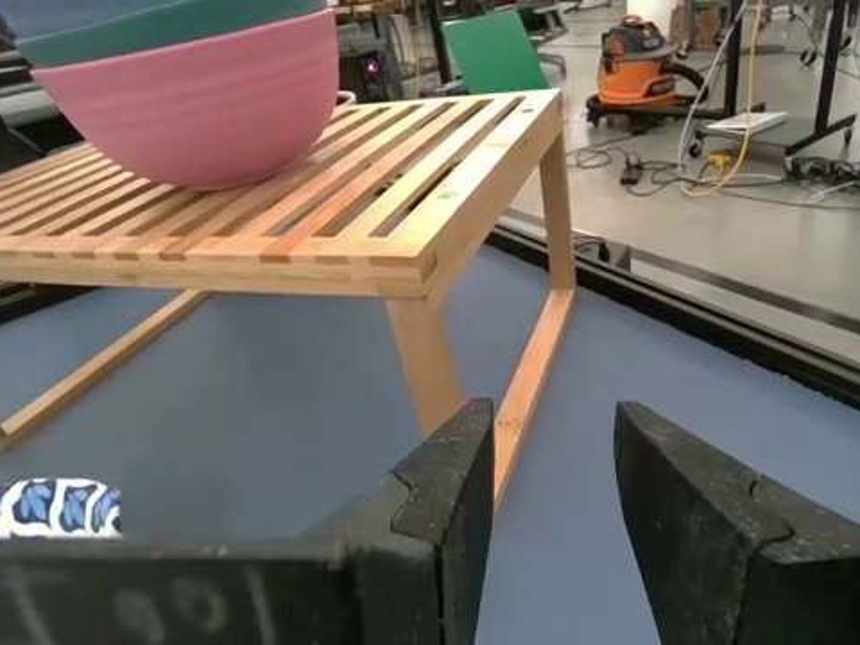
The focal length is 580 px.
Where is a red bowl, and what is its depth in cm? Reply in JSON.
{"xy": [201, 110], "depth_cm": 26.6}
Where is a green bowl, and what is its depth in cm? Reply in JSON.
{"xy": [77, 51], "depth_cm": 25.4}
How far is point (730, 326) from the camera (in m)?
0.41
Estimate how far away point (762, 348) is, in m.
0.39
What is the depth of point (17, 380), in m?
0.50
